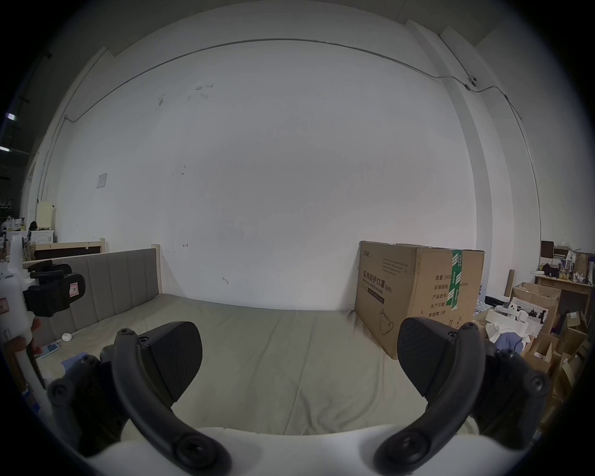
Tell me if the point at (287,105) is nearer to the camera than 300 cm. yes
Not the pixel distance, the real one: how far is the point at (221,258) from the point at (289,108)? approximately 125.5 cm
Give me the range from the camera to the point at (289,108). approximately 114.8 cm
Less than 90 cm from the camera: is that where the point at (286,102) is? no
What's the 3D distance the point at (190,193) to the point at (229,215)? approximately 37.0 cm
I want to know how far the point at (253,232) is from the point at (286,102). approximately 107.0 cm
